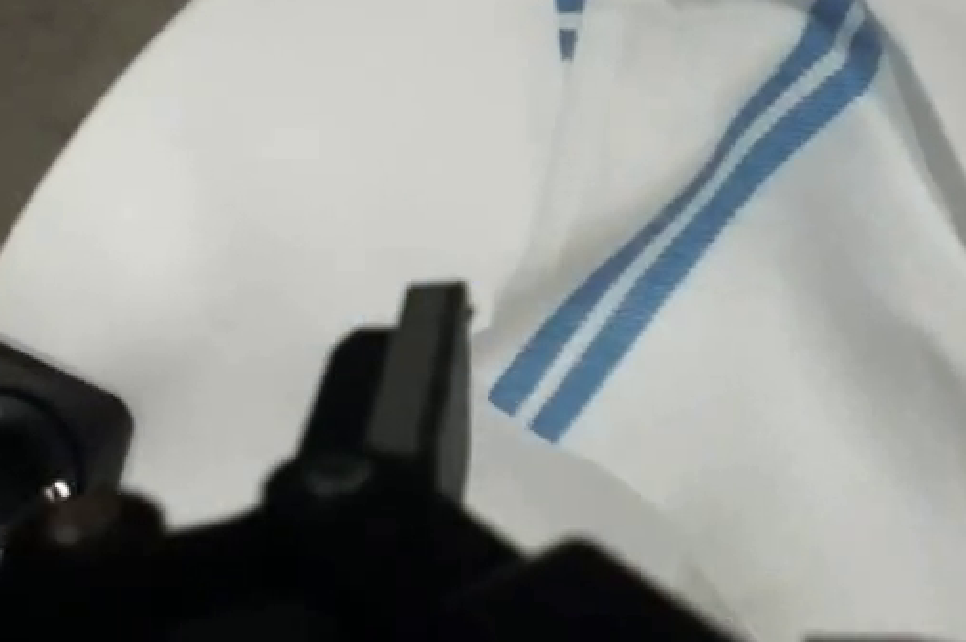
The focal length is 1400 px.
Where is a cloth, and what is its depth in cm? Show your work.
Position in the image: (762, 339)
Opposite edges: (495, 417), (940, 136)
Span in the image = √((940 − 495)² + (417 − 136)²) = 526 px
True span ≈ 17.5 cm
Depth = focal length × true span / span in the image = 1400 × 17.5 / 526 = 46.6 cm
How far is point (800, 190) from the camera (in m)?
0.438
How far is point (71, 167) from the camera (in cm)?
50.7
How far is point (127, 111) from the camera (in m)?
0.496
